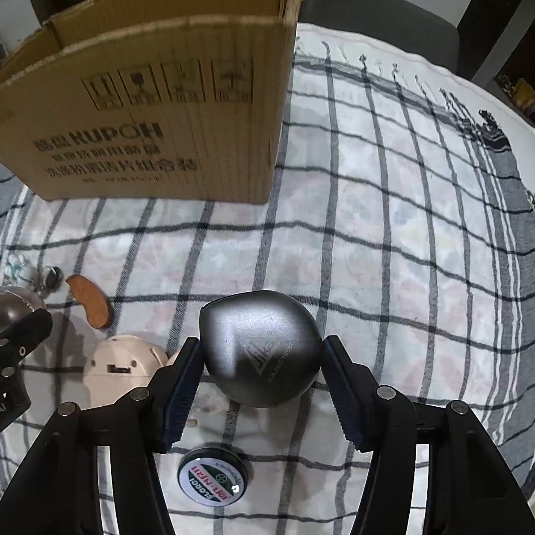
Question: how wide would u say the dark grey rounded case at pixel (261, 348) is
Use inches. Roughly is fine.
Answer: 2 in

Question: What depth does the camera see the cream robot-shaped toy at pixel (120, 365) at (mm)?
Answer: 136 mm

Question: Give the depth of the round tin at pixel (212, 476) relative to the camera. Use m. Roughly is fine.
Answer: 0.13 m

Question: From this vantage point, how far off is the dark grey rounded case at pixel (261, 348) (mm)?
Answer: 100 mm

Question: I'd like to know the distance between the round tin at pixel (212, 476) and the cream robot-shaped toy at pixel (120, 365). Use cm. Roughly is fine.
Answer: 9 cm

